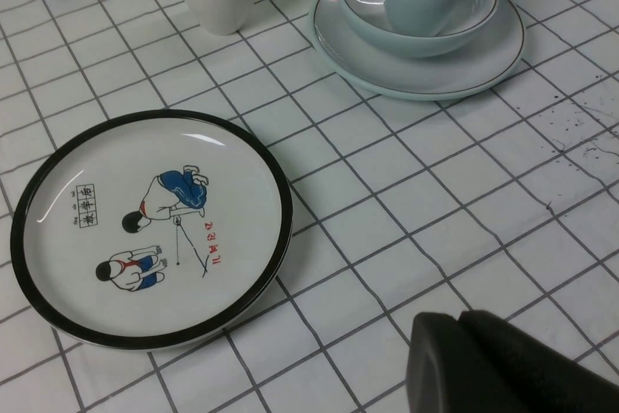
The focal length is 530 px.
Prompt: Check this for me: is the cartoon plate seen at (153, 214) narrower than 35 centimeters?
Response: Yes.

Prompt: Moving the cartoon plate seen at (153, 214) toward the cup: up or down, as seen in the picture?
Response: up

